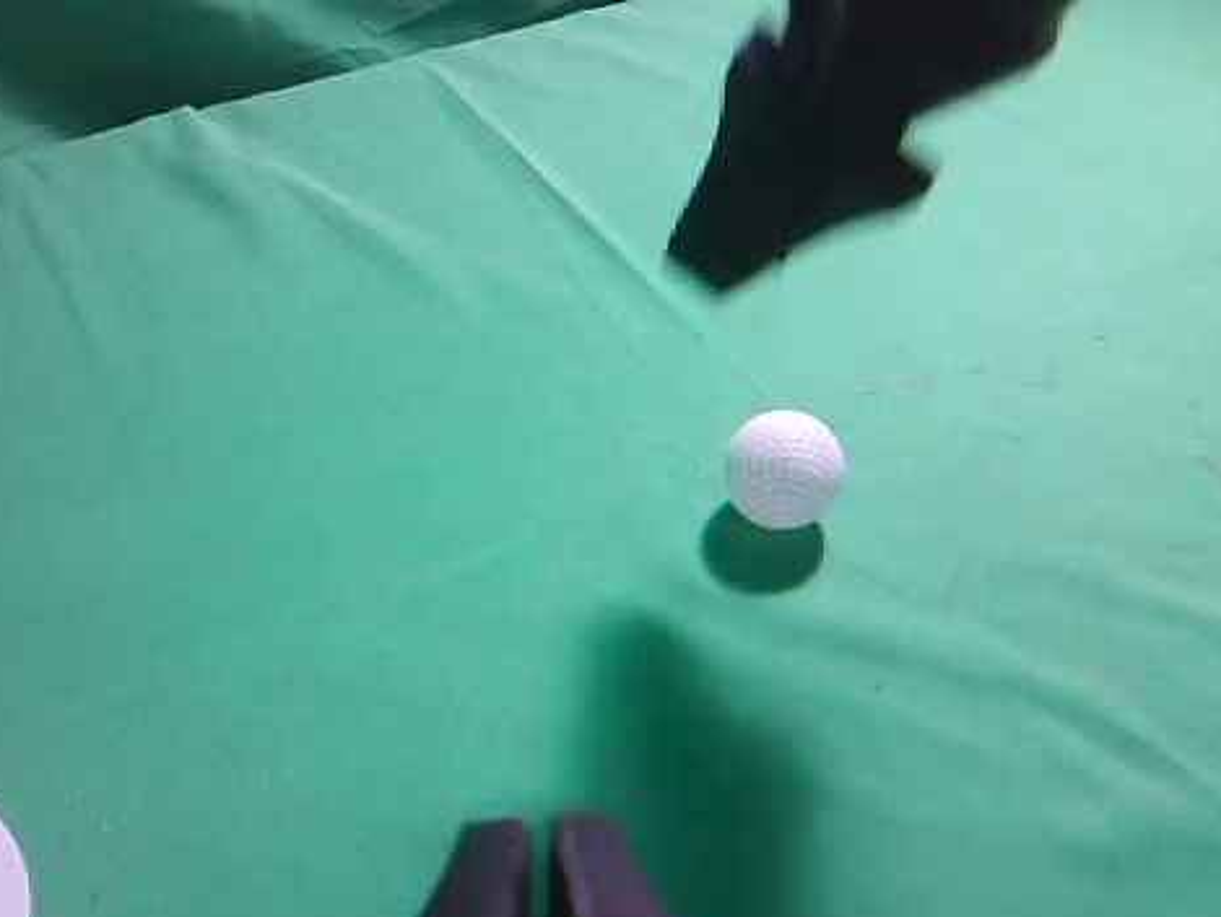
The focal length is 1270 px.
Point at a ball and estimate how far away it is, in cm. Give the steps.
Position in the image: (785, 466)
Edge pixels: (726, 470), (845, 470)
Apparent size = 845 - 726 = 119 px
Physical size ≈ 3.9 cm
Depth = focal length · physical size / apparent size = 1270 · 3.9 / 119 = 41.6 cm
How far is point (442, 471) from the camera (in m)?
0.470
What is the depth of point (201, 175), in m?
0.616
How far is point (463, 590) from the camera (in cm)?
42.8
